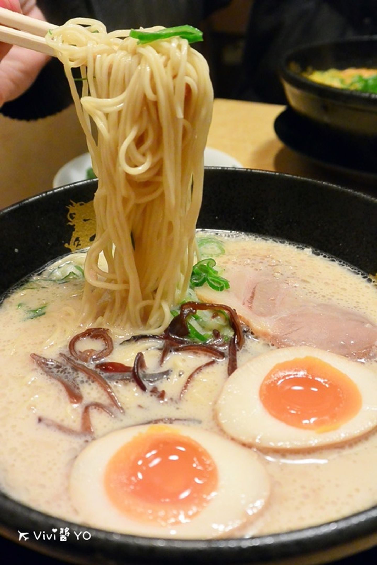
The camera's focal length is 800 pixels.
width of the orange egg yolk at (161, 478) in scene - 28 mm
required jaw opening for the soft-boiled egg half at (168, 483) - 34 mm
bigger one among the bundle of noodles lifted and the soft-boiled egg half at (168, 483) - The bundle of noodles lifted
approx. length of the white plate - 96 mm
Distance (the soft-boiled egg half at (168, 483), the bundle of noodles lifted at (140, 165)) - 113 mm
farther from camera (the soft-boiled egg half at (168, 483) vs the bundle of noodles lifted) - The bundle of noodles lifted
